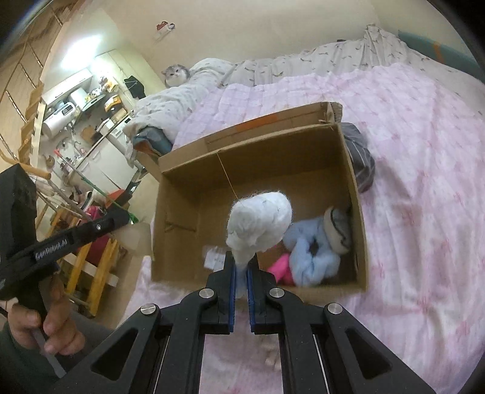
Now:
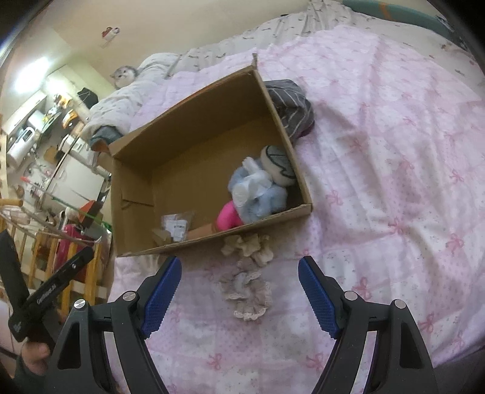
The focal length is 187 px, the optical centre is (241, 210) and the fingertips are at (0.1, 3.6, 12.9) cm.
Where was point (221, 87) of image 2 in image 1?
[299, 134]
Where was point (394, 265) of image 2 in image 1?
[411, 341]
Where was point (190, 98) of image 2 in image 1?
[262, 136]
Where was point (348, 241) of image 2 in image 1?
[380, 313]
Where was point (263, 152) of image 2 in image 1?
[327, 214]
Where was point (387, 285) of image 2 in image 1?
[400, 357]
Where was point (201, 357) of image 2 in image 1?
[219, 387]
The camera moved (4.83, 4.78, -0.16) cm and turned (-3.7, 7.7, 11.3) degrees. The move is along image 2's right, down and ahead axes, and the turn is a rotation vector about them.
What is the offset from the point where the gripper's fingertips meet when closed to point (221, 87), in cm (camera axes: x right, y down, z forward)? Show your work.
In image 1: (299, 134)
Lens distortion: too large to triangulate
Depth ≈ 20.7 cm
Right of the camera ≈ -2.6 cm
Down from the camera ≈ -16.2 cm
Offset = (right, down, depth) − fingertips = (-2.6, -16.2, 20.7) − (0.1, 3.6, 12.9) = (-2.7, -19.8, 7.8) cm
Would the fingertips close on that exact spot? no
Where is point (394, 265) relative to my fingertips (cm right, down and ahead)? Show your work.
In image 1: (411, 341)
Lens distortion: too large to triangulate
Depth ≈ 14.0 cm
Right of the camera ≈ 16.1 cm
Down from the camera ≈ 5.8 cm
Offset = (right, down, depth) − fingertips = (16.1, 5.8, 14.0) − (0.1, 3.6, 12.9) = (16.0, 2.2, 1.1) cm
Would the fingertips close on that exact spot? no
